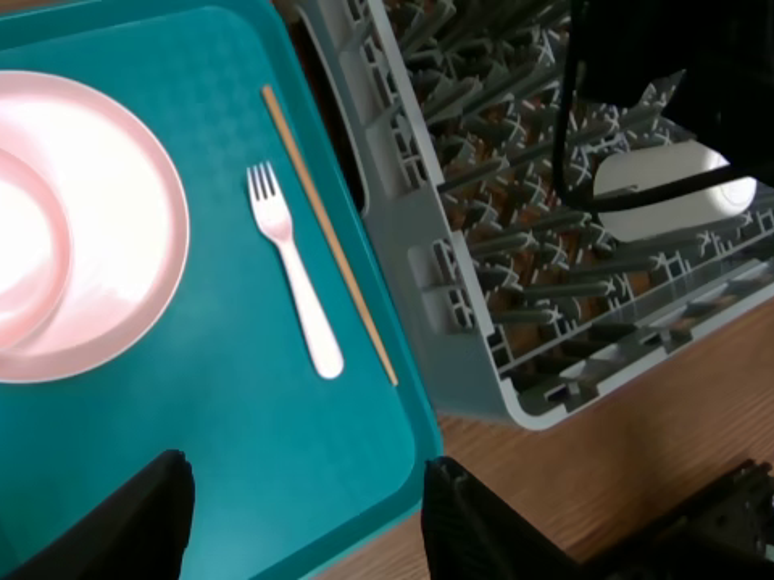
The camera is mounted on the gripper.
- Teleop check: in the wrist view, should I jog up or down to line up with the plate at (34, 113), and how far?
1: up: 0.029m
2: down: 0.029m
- 1: up: 0.029m
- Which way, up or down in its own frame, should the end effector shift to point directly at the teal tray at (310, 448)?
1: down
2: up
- 1: down
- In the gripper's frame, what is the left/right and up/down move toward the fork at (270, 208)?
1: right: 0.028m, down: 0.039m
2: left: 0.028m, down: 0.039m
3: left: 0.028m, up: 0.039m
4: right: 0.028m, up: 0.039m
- 2: left: 0.028m, down: 0.039m
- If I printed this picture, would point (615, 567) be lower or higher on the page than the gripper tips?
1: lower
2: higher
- 1: lower
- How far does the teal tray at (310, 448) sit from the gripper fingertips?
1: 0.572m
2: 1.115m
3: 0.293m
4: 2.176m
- 3: 0.293m
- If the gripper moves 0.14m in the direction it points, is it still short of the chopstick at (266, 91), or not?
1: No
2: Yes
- 2: Yes
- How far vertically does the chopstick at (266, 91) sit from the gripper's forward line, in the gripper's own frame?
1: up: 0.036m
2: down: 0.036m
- 1: up: 0.036m
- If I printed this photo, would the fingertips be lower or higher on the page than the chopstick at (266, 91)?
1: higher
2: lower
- 2: lower
